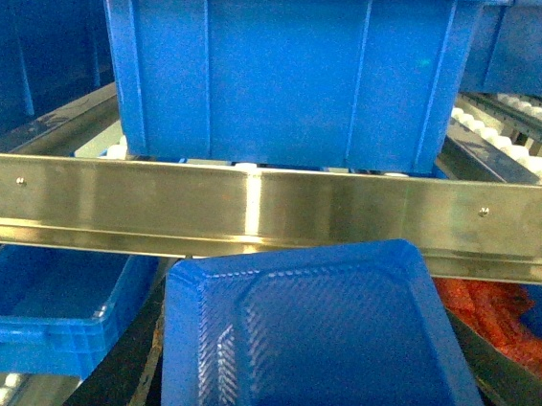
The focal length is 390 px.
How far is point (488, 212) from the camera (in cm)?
31.9
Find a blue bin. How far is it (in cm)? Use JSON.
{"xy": [300, 71], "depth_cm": 33.8}
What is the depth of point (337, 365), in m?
0.060
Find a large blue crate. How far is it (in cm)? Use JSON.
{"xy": [331, 325], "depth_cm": 6.3}
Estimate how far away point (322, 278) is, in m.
0.067
